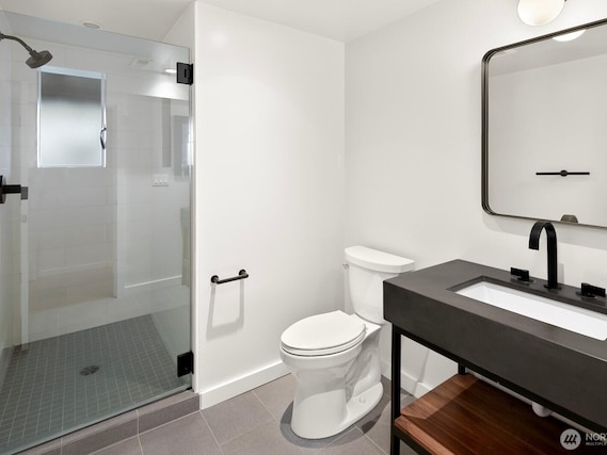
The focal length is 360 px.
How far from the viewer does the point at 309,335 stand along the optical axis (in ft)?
6.16

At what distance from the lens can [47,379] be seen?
192cm

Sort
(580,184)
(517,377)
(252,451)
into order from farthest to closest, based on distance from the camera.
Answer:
(252,451) > (580,184) > (517,377)

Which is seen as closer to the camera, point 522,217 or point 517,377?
point 517,377

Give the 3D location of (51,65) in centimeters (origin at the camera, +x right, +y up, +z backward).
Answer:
(-119, 77, -178)

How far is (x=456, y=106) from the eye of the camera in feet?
6.07

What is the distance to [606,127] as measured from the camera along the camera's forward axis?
1.34m

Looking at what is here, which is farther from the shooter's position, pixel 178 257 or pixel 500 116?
pixel 178 257

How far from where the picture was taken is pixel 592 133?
138 cm

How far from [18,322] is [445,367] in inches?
92.0

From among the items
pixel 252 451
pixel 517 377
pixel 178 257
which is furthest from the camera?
pixel 178 257

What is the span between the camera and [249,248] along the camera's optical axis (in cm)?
225

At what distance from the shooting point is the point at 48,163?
1.86 metres

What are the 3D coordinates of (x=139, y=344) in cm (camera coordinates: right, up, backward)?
(-96, -69, -218)

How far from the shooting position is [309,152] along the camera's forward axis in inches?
96.8

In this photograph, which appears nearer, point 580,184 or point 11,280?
point 580,184

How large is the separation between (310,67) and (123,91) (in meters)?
1.14

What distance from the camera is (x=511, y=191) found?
165 cm

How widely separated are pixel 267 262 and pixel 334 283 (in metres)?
0.60

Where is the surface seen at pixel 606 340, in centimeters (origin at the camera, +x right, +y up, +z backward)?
(85, -32, -98)

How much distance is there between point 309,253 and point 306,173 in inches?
21.6

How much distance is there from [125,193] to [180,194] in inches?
11.3

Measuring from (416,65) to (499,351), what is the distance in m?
1.60
